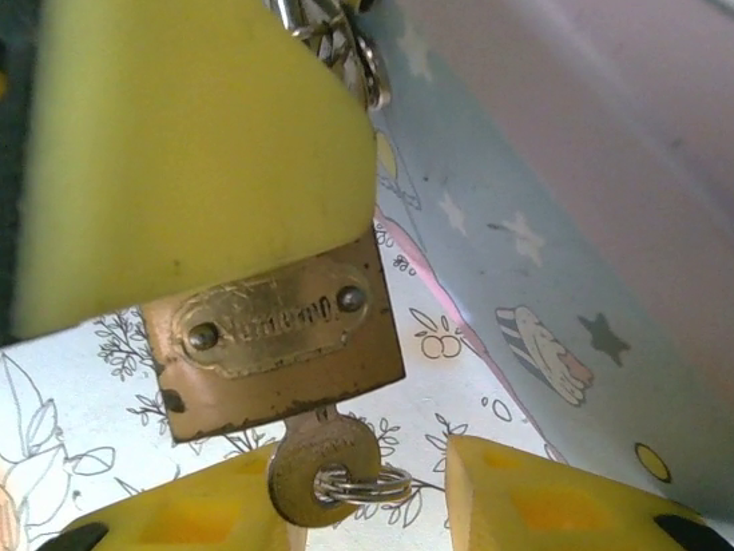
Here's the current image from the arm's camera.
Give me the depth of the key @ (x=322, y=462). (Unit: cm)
6.9 cm
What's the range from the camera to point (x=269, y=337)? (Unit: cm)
6.3 cm
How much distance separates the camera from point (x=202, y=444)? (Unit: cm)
11.9 cm
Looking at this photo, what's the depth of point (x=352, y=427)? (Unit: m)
0.070 m
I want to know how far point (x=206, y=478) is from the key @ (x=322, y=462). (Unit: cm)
2.0 cm
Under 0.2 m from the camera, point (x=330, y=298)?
yes
